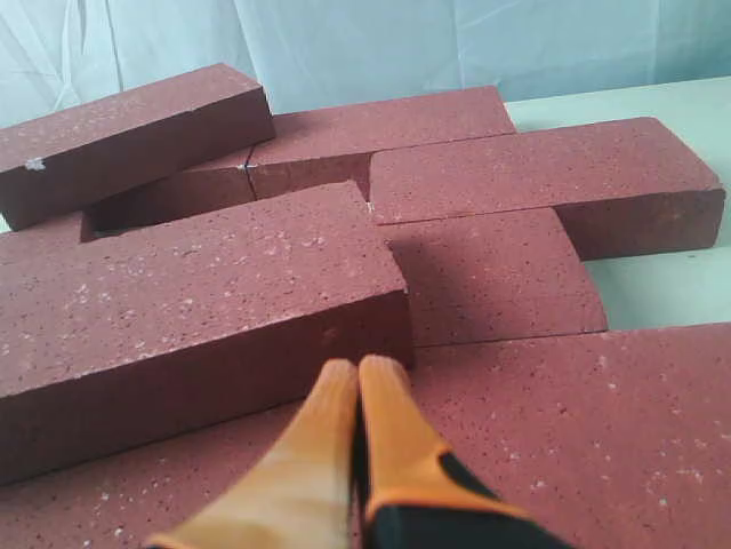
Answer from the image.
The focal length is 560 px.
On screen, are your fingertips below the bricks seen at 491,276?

yes

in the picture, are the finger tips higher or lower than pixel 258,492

higher

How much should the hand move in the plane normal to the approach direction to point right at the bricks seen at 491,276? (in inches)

right by 3.1 inches; down by 2.3 inches

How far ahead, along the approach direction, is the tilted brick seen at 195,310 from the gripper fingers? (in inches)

approx. 5.4 inches

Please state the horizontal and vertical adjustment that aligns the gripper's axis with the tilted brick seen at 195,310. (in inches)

left by 3.0 inches; down by 1.8 inches

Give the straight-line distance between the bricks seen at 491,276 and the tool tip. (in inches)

approx. 8.9 inches

